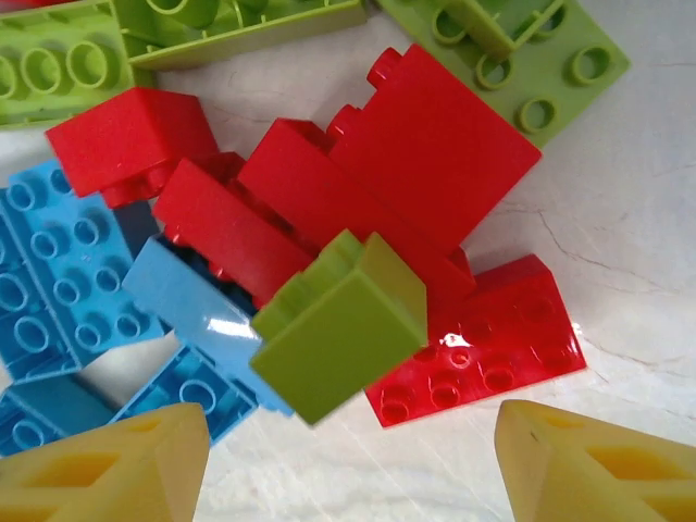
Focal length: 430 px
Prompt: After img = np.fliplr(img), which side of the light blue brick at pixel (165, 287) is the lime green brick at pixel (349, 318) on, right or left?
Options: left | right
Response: left

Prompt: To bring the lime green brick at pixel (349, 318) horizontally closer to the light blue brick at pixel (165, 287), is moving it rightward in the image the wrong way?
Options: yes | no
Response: yes

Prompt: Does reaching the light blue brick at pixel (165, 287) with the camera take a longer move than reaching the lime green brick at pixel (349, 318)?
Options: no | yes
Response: yes

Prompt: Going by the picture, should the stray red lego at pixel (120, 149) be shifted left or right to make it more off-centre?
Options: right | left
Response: left

